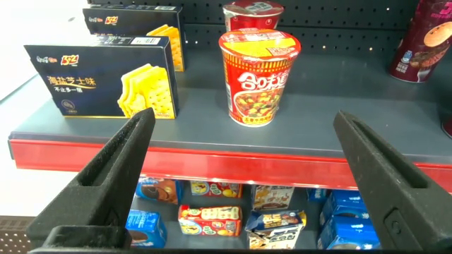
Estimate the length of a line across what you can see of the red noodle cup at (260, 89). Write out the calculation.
True size ≈ 11.8 cm
Endpoints: (260, 29), (260, 125)
Size in the image = 125 - 29 = 96 px
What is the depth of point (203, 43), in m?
0.474
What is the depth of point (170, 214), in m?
0.615
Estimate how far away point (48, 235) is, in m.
0.061
